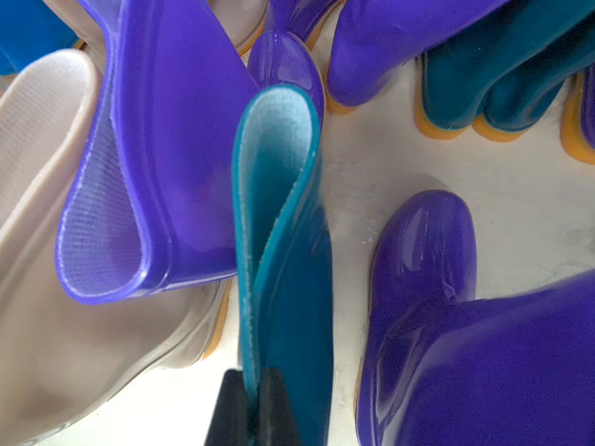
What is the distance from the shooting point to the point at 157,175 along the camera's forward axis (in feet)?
0.382

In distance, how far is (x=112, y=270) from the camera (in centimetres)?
11.7

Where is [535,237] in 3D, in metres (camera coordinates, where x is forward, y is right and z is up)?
(0.369, 0.243, -0.013)

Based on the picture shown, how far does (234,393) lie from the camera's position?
0.082m

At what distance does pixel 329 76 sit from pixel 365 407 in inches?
12.65

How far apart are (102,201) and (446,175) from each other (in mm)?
368

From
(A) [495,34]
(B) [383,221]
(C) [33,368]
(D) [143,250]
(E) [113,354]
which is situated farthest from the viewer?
(B) [383,221]

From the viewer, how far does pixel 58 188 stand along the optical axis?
0.113 meters

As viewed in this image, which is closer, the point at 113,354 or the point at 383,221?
the point at 113,354

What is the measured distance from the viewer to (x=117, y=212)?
12.2 centimetres

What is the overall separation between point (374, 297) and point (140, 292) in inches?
10.45

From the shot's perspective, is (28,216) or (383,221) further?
(383,221)

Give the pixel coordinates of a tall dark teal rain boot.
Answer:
(286,237)

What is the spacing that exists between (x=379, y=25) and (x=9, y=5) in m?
0.443

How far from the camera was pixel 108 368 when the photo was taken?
0.591 feet

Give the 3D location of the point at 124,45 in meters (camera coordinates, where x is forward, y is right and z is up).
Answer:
(0.109, -0.065, 0.062)

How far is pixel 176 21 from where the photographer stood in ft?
0.439

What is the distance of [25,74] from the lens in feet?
0.373
